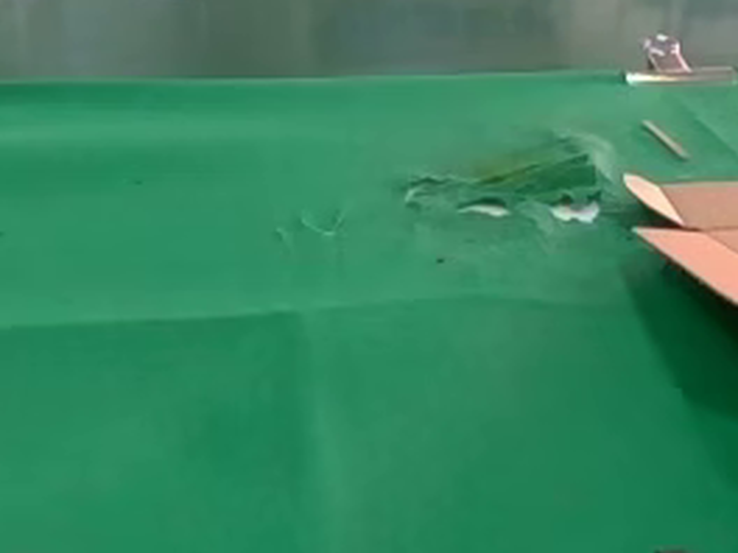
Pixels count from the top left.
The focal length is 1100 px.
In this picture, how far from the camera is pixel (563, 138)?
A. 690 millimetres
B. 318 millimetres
A

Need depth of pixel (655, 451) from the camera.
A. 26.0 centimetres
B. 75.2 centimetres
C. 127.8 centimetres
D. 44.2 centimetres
D

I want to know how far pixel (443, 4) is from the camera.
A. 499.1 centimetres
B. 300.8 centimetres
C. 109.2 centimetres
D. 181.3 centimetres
B

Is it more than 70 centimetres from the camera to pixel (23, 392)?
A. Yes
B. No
B

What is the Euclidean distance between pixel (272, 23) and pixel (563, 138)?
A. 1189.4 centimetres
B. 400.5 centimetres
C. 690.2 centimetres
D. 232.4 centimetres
D

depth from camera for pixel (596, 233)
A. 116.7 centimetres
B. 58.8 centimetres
B

